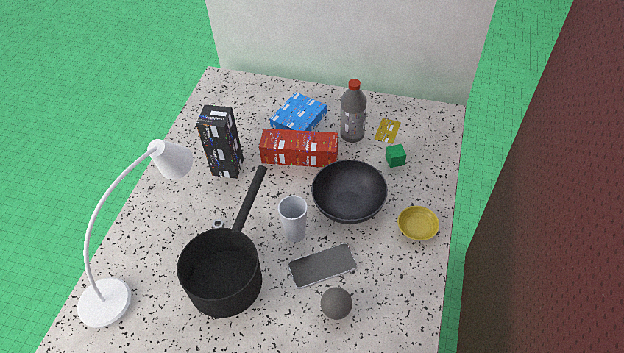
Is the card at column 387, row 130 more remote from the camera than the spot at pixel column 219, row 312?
yes

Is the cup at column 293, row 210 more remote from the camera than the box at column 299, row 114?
no

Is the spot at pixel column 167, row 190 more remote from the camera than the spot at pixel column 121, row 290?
yes

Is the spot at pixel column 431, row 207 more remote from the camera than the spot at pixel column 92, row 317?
yes

